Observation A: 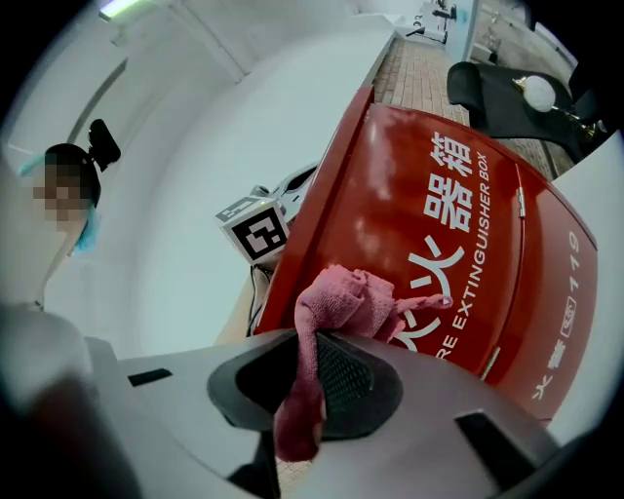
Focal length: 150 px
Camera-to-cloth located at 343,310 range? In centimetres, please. 9.9 centimetres.
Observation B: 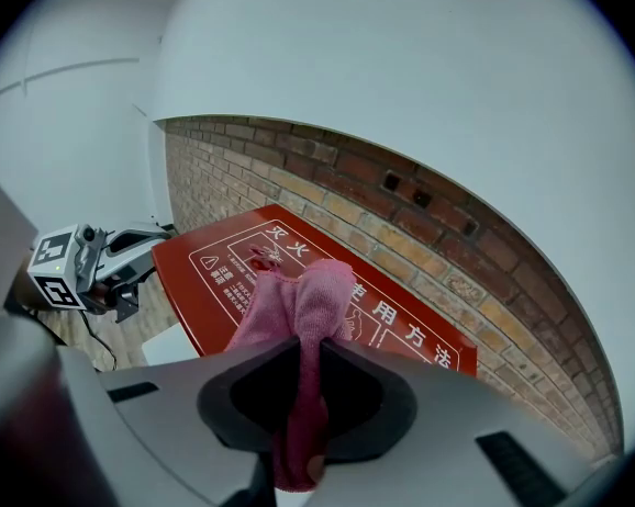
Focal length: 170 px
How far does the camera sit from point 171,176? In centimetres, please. 134.9 centimetres.
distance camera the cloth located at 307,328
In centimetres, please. 9.9 centimetres.
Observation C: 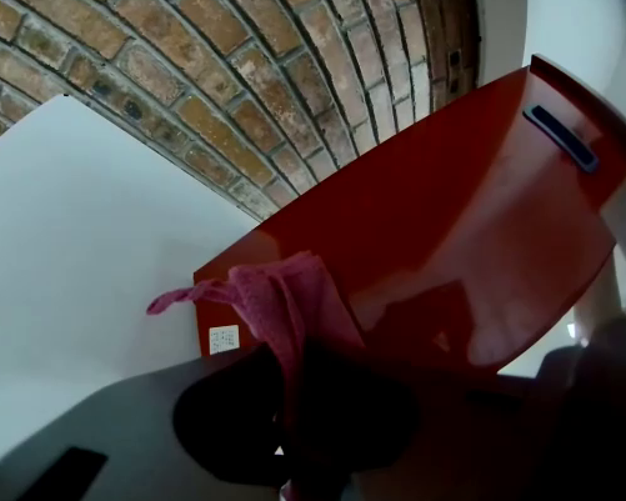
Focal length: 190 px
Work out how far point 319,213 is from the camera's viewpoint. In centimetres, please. 15.3 centimetres.
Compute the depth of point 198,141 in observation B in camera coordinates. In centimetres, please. 78.8 centimetres.
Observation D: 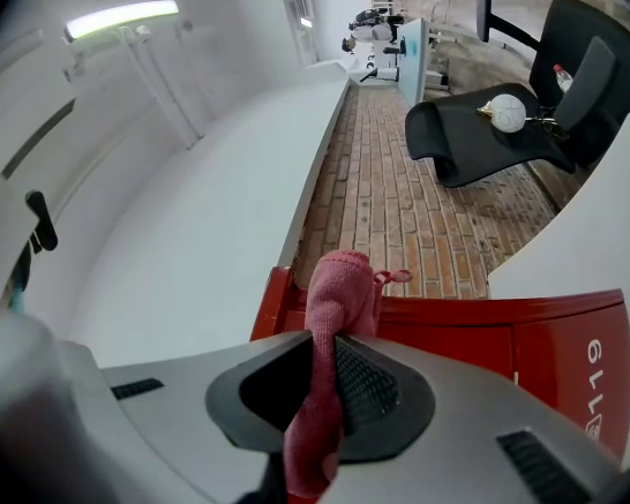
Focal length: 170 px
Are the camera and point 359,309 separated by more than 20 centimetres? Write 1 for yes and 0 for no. 0
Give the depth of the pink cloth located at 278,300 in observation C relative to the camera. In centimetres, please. 10.4 centimetres.
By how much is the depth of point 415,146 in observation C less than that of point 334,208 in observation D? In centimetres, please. 60.9 centimetres.
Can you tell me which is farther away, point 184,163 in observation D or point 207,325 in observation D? Point 184,163 in observation D.
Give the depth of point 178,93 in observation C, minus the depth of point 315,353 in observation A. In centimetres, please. 9.0 centimetres.
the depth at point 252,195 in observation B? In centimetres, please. 65.0 centimetres.
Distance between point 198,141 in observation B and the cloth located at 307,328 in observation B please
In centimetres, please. 126.4 centimetres.
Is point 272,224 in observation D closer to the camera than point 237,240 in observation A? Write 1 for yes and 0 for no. 0
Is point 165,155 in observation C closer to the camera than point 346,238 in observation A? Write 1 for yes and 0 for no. 0
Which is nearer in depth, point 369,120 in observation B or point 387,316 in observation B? Point 387,316 in observation B.
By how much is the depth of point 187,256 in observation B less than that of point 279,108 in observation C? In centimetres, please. 13.1 centimetres.
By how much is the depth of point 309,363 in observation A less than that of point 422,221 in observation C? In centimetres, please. 2.3 centimetres.
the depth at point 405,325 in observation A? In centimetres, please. 9.4 centimetres.
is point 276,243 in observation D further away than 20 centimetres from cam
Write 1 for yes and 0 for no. 1
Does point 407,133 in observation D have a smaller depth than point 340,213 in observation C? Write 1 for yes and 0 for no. 0
